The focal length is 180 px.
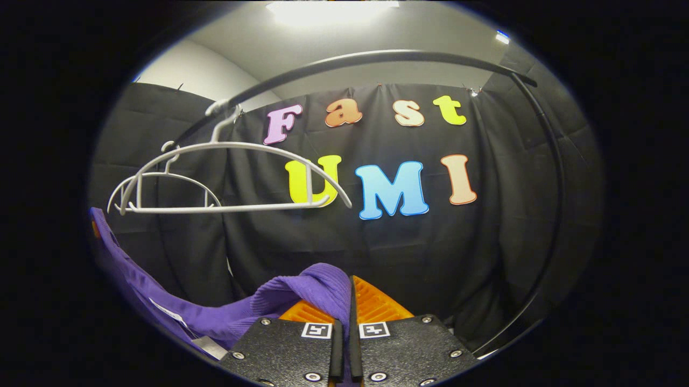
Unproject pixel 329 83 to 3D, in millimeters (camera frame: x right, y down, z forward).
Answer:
(-251, -1992, 2086)

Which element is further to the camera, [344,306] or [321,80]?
[321,80]

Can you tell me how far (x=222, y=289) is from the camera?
0.754 meters

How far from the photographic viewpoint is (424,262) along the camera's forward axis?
2.387 feet

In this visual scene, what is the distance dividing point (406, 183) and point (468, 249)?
1.702 ft

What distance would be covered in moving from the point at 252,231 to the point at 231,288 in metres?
0.542

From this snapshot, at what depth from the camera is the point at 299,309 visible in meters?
0.086

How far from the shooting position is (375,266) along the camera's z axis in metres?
0.765

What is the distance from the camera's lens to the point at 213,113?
168mm

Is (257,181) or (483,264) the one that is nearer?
(483,264)

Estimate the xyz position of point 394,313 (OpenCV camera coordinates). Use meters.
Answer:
(0.029, 0.080, 0.079)

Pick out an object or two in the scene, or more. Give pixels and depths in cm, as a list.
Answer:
- sweater (301, 293): 10.0 cm

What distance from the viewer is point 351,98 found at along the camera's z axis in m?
0.929

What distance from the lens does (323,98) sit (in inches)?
38.10

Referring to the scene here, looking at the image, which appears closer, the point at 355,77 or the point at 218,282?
the point at 218,282

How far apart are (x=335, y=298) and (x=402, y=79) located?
2.958m

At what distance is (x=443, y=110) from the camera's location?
2.603ft

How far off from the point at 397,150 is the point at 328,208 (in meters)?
0.489
